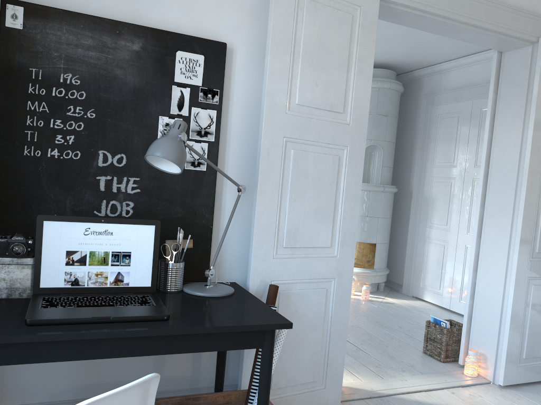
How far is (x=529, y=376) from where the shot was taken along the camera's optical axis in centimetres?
326

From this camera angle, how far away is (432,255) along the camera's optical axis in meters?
5.48

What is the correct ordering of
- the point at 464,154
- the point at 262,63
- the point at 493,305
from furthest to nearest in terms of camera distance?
the point at 464,154 > the point at 493,305 > the point at 262,63

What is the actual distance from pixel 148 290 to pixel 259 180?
2.42ft

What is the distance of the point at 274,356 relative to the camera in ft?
6.86

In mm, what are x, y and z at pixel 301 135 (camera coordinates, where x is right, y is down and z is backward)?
(158, -381, -2349)

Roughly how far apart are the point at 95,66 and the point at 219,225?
0.93 meters

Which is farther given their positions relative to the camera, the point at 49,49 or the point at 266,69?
the point at 266,69

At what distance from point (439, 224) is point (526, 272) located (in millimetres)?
2271

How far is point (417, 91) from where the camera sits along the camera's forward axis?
596 cm

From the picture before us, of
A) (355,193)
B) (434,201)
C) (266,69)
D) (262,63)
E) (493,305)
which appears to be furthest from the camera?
(434,201)

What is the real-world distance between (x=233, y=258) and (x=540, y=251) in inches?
85.4

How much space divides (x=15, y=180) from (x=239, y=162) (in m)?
1.01

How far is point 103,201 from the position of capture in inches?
82.3

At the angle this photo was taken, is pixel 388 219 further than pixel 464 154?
Yes

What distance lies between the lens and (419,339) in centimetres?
410

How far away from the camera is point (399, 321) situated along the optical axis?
4.62 m

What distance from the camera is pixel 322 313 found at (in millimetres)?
2534

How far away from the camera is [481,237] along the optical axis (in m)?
3.42

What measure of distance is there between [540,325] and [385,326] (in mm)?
1422

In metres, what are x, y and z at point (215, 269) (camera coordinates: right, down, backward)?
(-0.28, 0.30, -2.38)

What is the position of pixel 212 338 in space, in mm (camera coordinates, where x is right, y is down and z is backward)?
(-205, 448, -1642)

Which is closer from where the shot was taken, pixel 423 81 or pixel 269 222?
pixel 269 222
